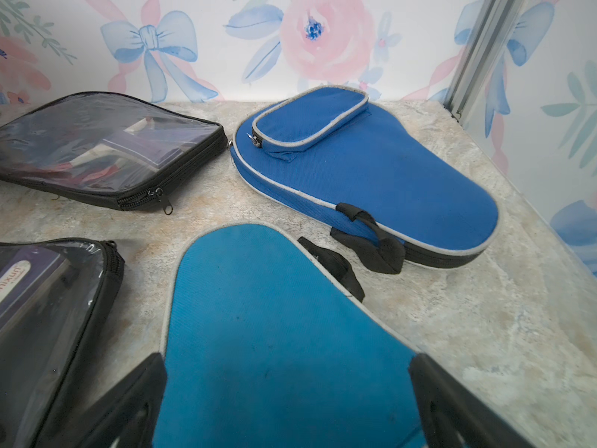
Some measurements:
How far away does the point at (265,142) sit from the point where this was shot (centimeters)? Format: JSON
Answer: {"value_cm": 27.7}
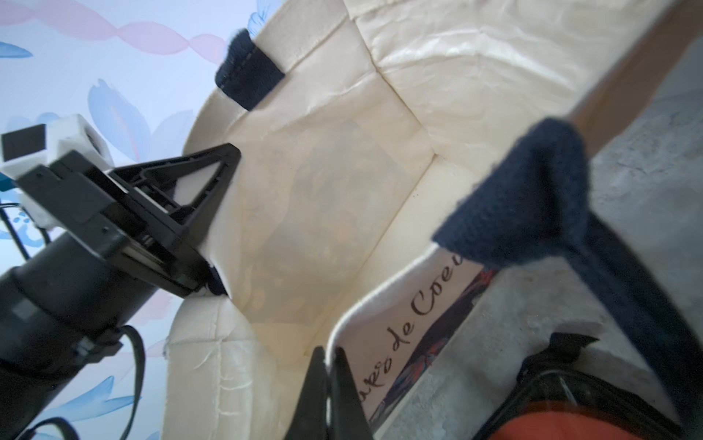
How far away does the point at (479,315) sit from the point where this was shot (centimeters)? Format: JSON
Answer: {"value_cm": 25.6}
